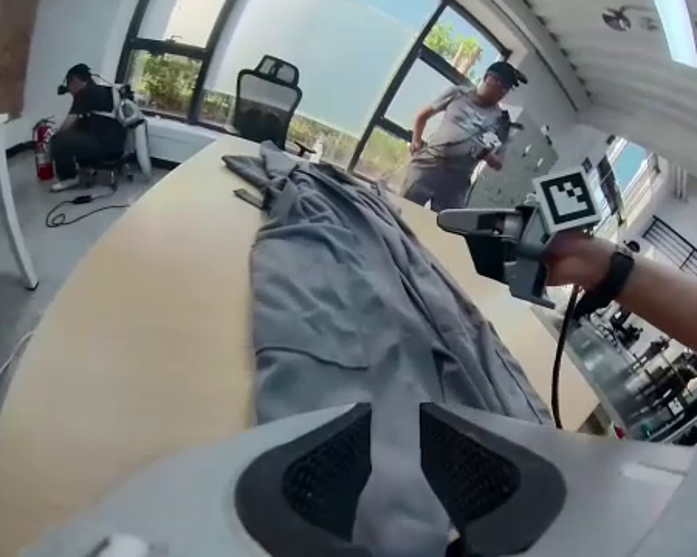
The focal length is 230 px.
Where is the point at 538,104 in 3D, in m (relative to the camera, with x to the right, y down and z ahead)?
(2.015, -2.030, 1.742)

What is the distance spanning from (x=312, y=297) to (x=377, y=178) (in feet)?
8.60

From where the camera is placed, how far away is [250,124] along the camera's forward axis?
150.8 centimetres

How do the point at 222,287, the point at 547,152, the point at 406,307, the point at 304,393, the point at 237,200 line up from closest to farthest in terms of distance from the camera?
the point at 304,393, the point at 222,287, the point at 406,307, the point at 237,200, the point at 547,152

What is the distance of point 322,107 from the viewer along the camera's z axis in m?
2.03

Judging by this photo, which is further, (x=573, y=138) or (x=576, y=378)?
(x=573, y=138)

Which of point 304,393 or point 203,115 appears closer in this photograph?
point 304,393

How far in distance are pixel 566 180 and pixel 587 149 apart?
4110mm

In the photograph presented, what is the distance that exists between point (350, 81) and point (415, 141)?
1108mm

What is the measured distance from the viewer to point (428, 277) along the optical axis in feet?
1.37

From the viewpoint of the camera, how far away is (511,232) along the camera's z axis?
0.22 m

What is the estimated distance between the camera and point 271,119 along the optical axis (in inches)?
62.01

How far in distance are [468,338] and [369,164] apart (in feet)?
8.27

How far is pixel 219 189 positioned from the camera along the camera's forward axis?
1.401 ft

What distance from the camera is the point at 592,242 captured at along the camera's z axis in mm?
166

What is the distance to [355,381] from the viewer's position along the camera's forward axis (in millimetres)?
213

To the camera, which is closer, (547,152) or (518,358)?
(518,358)

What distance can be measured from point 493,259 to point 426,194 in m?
1.29

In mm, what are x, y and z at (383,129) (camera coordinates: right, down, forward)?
(316, -1568, 2201)

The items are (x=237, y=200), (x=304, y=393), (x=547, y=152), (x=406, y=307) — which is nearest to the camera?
(x=304, y=393)

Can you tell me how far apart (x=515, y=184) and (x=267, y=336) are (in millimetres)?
2717

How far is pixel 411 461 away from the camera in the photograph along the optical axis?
17.0 centimetres

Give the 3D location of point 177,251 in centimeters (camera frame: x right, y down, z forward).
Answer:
(-22.2, -3.6, 27.8)
